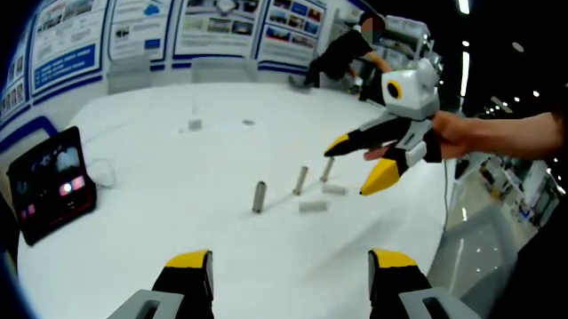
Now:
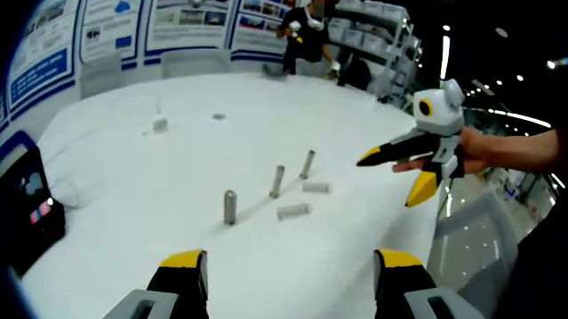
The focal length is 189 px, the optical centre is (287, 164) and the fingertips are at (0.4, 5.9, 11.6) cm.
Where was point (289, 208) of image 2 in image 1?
[310, 204]
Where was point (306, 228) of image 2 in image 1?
[324, 223]
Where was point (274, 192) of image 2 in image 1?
[297, 189]
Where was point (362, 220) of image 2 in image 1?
[373, 220]
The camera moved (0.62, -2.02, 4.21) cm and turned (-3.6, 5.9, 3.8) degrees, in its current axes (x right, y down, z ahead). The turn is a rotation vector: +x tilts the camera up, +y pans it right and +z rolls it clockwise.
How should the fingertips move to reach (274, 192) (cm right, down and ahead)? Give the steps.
In image 1: (297, 189)
Lens distortion: small
With the camera's turn undone = (297, 189) rotated by (3.6, -5.9, -3.8) degrees = (279, 177)
Shift in y = 177 - 192 = -15 px
Pixels from centre = 177 - 164 = 13 px
Depth = (focal length · move down - pixels from centre · move ahead) / shift = (189 · (-2.02) - 13 · 4.21) / (-15) = (-381.78 - 54.73) / (-15) = -436.51 / (-15) = 29.1 cm
Right of the camera = (x - centre x) · depth / focal length = (274 - 287) · 29.1 / 189 = -2.0 cm
Down from the camera = (y - centre y) · depth / focal length = (192 - 164) · 29.1 / 189 = 4.3 cm
From the fingertips = (right, down, depth) - fingertips = (-2.0, 4.3, 29.1) - (0.4, 5.9, 11.6) = (-2.4, -1.6, 17.5) cm
Would the fingertips close on that exact spot? no
